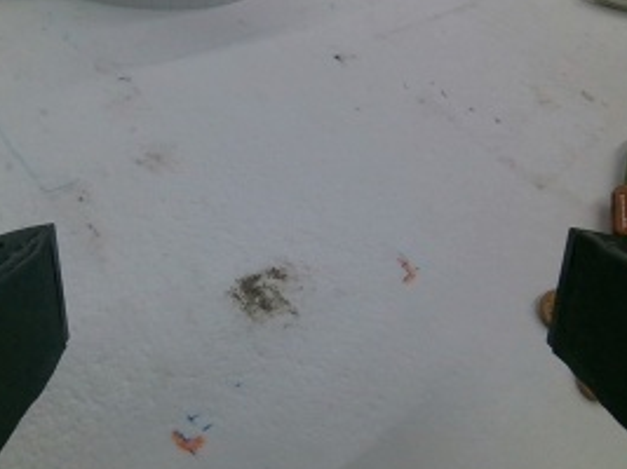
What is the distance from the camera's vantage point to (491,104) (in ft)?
0.92

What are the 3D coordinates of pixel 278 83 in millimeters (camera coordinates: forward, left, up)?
(252, 18, 76)

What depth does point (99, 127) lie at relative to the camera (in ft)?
0.67

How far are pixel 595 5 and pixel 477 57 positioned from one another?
16.2 cm

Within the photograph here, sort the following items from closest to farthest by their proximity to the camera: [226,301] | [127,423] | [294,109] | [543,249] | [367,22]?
[127,423]
[226,301]
[543,249]
[294,109]
[367,22]

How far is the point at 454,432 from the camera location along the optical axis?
162mm

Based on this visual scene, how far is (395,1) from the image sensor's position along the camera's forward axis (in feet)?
1.11

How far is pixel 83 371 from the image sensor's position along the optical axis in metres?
0.14

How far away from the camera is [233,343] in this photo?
0.16 meters

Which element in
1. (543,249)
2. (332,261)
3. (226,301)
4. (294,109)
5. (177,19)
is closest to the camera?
(226,301)

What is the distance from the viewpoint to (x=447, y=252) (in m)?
0.21

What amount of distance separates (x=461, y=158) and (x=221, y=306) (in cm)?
13.9

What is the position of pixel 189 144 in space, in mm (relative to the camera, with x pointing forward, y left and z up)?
(211, 53, 38)

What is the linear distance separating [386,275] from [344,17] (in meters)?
0.19

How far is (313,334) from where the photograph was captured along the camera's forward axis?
0.560 ft

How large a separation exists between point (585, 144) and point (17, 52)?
28.6 cm

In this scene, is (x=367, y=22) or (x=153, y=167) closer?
(x=153, y=167)

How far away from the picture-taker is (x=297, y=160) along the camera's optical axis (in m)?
0.22

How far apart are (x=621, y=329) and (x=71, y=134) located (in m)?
0.19

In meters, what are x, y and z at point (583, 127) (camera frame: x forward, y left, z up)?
(0.286, -0.142, 0.057)

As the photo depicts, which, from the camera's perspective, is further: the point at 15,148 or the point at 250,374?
the point at 15,148

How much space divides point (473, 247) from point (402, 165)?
0.05 m

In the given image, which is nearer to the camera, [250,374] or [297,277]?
[250,374]
